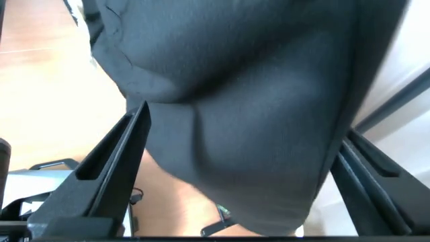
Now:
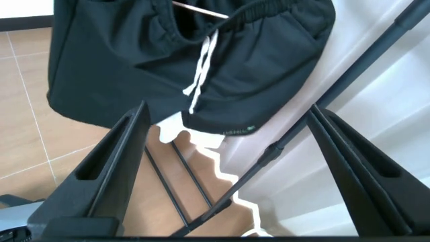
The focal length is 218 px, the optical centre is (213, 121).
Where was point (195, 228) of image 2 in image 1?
[230, 225]
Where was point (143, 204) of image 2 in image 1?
[182, 191]
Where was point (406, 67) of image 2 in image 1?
out of view
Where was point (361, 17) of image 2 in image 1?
out of view
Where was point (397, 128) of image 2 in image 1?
out of view
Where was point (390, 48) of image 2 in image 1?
out of view
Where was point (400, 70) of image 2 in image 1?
out of view
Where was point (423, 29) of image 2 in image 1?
out of view
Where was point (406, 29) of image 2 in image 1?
out of view
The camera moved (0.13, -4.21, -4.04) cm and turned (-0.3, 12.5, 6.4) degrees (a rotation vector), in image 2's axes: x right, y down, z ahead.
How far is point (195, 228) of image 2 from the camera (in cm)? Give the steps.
In image 1: (230, 225)
Lens distortion: small
Corrected for the turn = (230, 225) rotated by (0.3, -12.5, -6.4) degrees = (194, 224)
Disparity in y = 224 - 228 = -4 px, too small to triangulate
Depth by eye: about 110.0 cm
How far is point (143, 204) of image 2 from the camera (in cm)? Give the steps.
In image 1: (182, 191)
Lens distortion: small
Corrected for the turn = (182, 191) rotated by (0.3, -12.5, -6.4) degrees = (140, 199)
Disparity in y = 199 - 204 = -5 px, too small to triangulate
Depth by eye: about 113.0 cm
